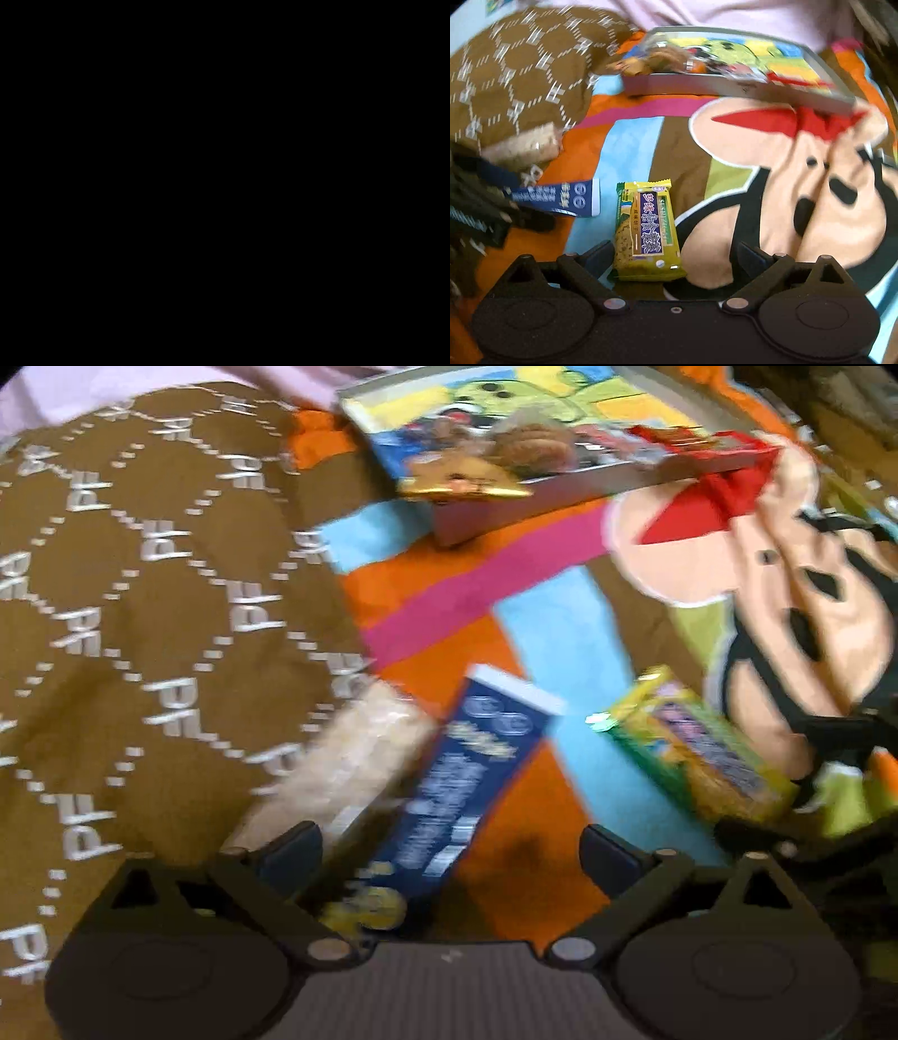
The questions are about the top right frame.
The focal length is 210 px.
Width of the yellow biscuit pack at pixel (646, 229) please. 1.9 inches.
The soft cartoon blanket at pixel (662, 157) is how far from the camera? 8.7 inches.
